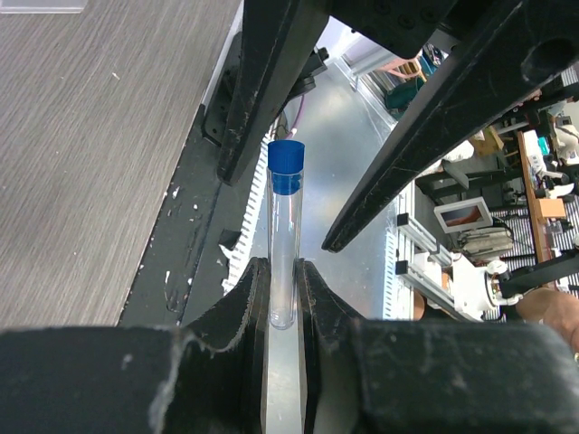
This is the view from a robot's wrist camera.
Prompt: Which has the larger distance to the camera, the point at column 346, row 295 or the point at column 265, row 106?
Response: The point at column 346, row 295

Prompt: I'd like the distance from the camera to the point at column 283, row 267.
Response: 14.0 cm

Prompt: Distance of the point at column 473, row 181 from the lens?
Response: 337.3 cm

